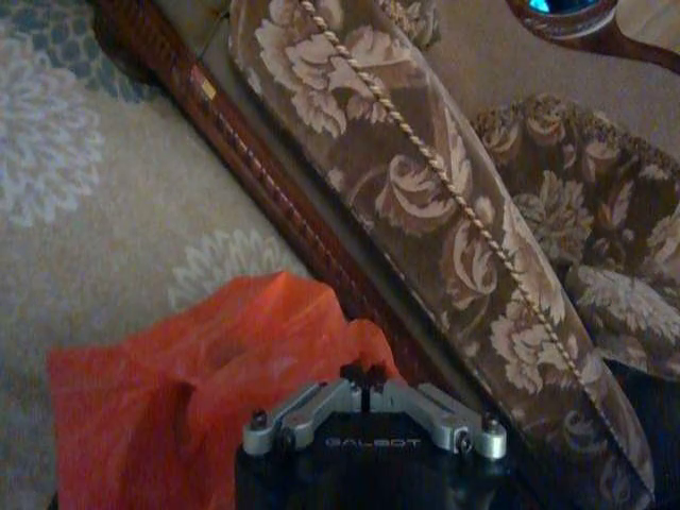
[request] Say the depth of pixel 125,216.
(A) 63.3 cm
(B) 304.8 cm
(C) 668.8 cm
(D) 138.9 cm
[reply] A
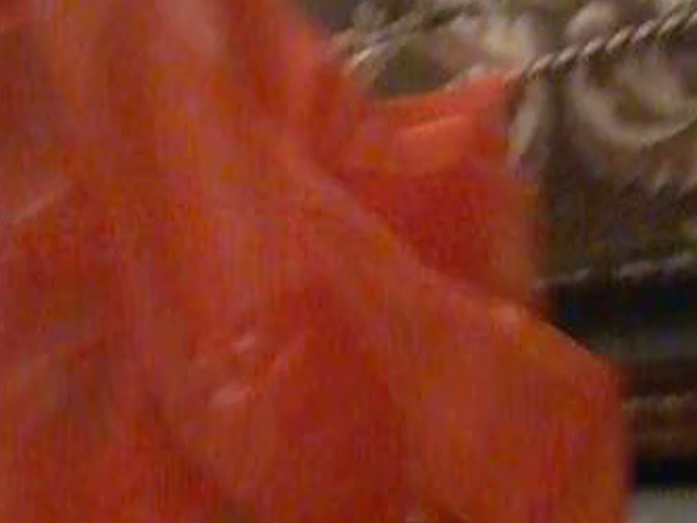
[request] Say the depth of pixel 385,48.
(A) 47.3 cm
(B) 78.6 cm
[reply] B
